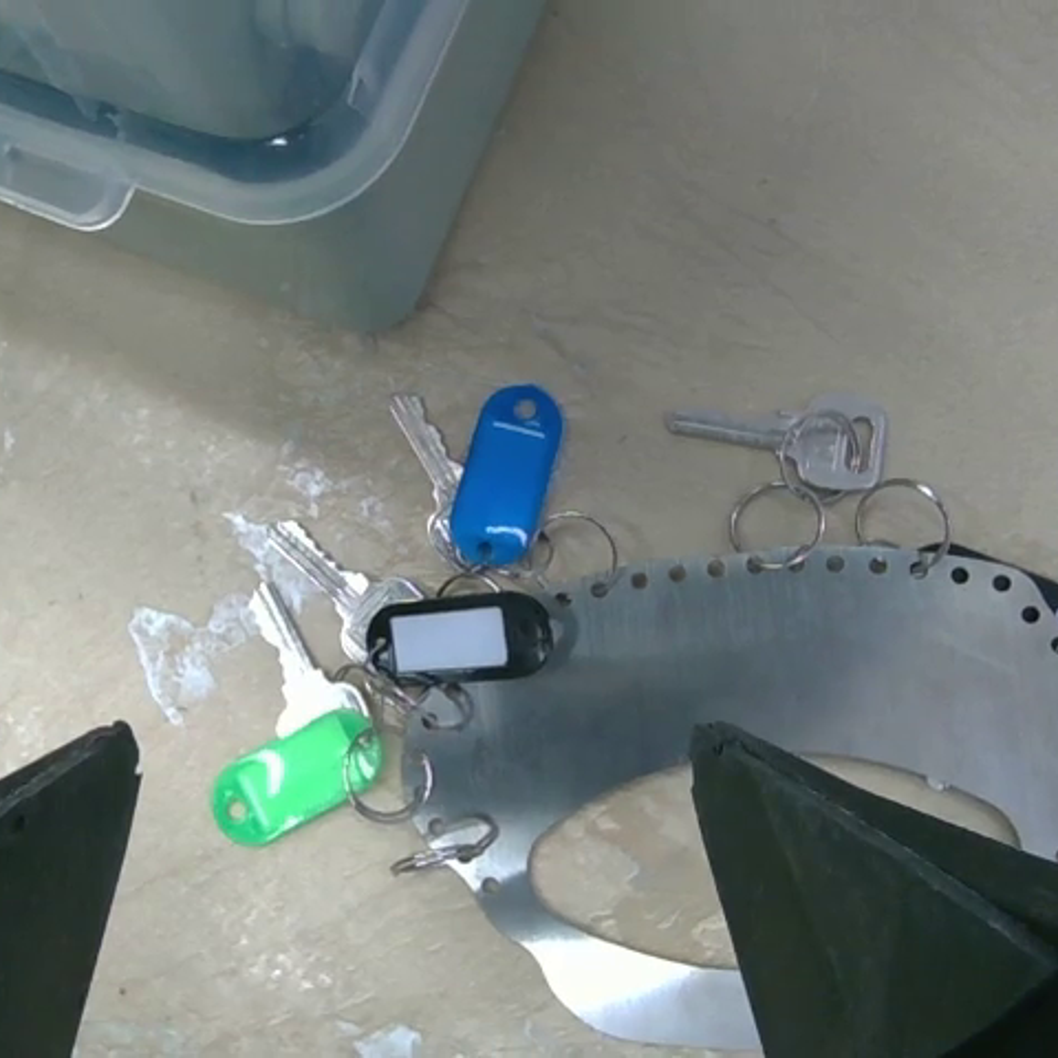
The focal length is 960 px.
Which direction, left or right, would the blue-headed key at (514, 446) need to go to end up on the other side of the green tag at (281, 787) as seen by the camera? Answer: Left
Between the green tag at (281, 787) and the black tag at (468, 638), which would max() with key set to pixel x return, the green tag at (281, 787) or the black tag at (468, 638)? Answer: The black tag
